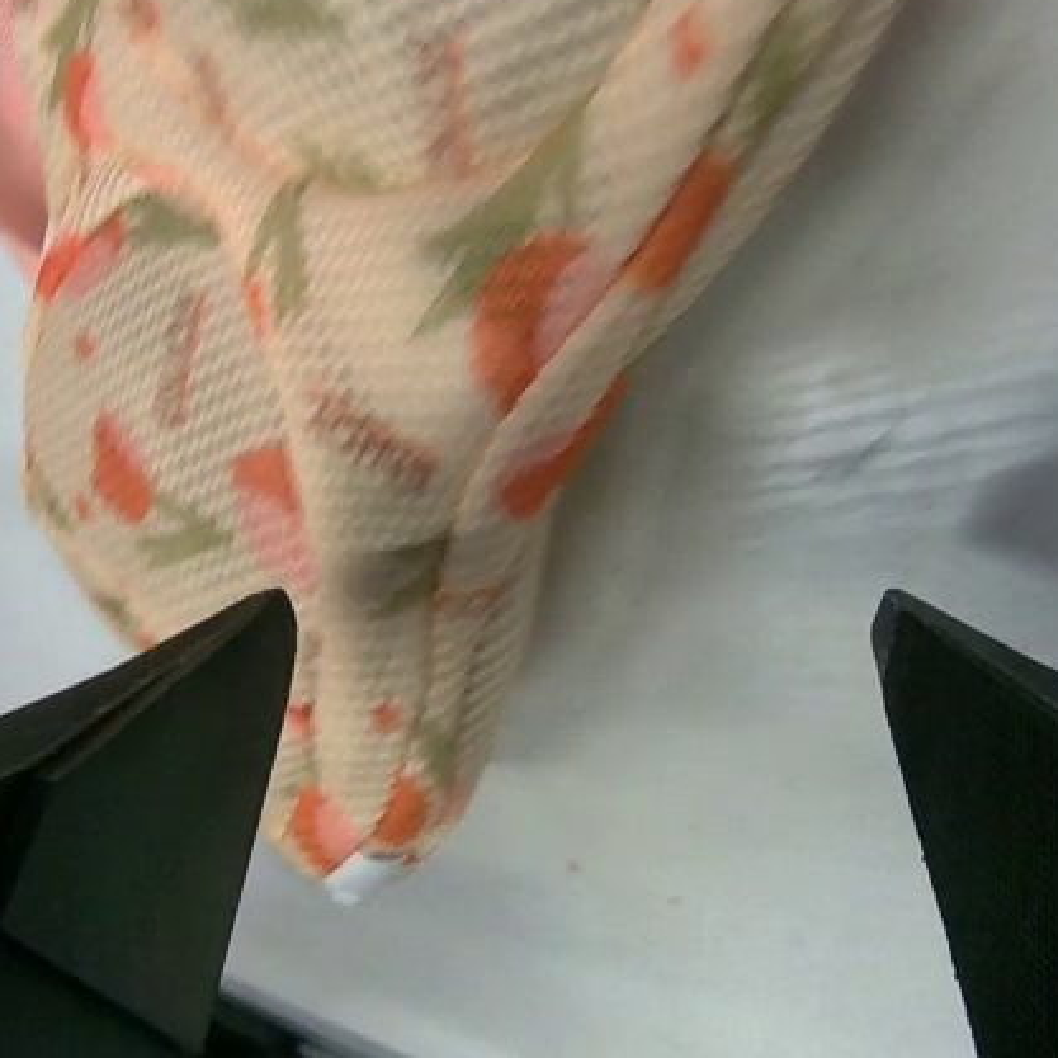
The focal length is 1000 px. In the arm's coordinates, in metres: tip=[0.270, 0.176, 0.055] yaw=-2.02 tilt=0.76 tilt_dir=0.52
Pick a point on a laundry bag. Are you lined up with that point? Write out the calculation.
Laundry bag: pixel (389, 272)
Spot straight below the gripper: (734, 472)
Gap right in the image ≈ -0.029 m
Gap up in the image ≈ 0.044 m
Image right, in the arm's axes = (cos(yaw), sin(yaw)) = (cos(-2.02), sin(-2.02)) = (-0.434, -0.901)
Image up, in the arm's axes = (-sin(yaw), cos(yaw)) = (0.901, -0.434)
Move = gap right · image right + gap up · image up = -0.029 · (-0.434, -0.901) + 0.044 · (0.901, -0.434) = (0.052, 0.007) m
Target = tip + move = (0.270, 0.176) + (0.052, 0.007) = (0.322, 0.183) m
Distance to move = √(0.052² + 0.007²) = 0.052 m
Lined up (within 0.02 m)? 0.052 ≥ 0.02, so no
